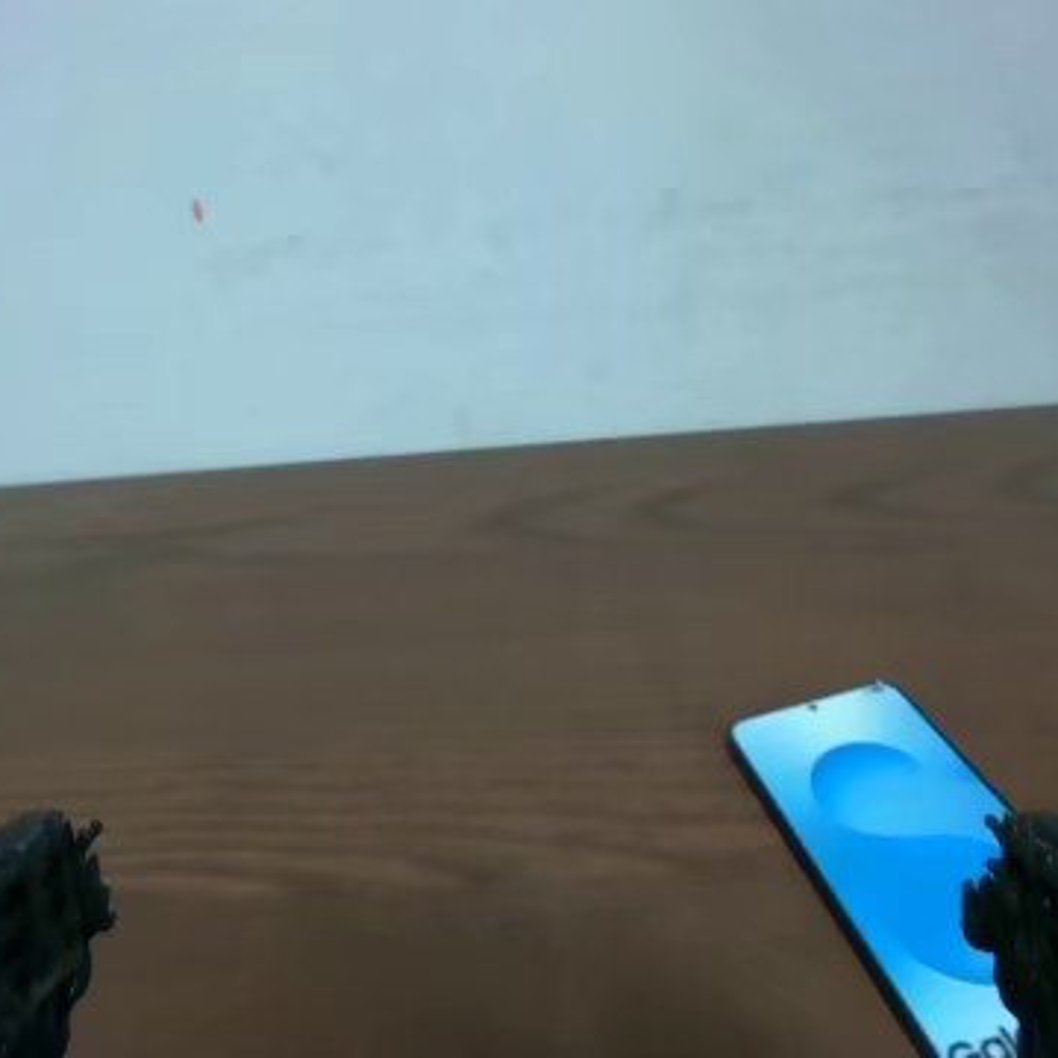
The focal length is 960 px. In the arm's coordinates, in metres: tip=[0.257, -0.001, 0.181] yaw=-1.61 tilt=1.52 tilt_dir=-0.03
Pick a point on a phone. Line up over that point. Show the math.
Phone: at (880, 797)
Spot straight below the gripper: below the picture
Gap right in the picture ≈ 0.111 m
Gap up in the picture ≈ 0.181 m
Picture right, in the arm's axes = (cos(yaw), sin(yaw)) = (cos(-1.61), sin(-1.61)) = (-0.039, -0.999)
Picture up, in the arm's axes = (-sin(yaw), cos(yaw)) = (0.999, -0.039)
Move = gap right × picture right + gap up × picture up = 0.111 × (-0.039, -0.999) + 0.181 × (0.999, -0.039) = (0.176, -0.118) m
New position = tip + move = (0.257, -0.001) + (0.176, -0.118) = (0.433, -0.119) m
Length of the move = √(0.176² + (-0.118)²) = 0.212 m
Lined up already (within 0.02 m)? 0.212 ≥ 0.02, so no
